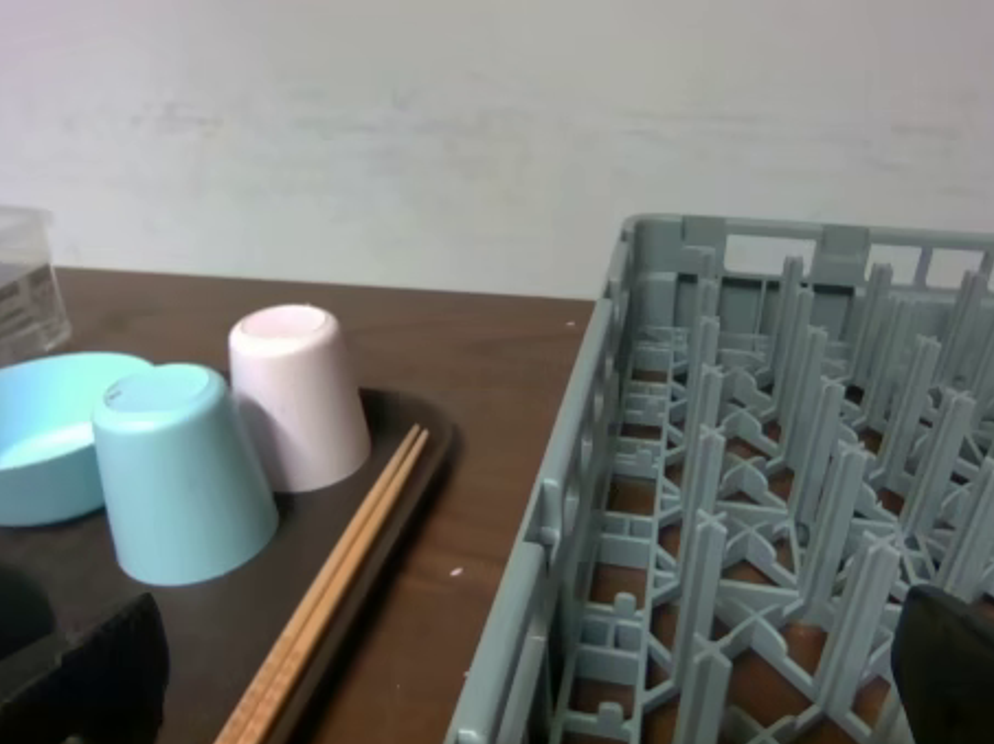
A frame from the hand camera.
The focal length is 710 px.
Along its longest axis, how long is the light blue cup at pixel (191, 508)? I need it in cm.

10.0

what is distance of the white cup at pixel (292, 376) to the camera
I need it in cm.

35.7

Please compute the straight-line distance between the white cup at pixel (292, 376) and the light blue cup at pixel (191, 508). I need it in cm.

8.0

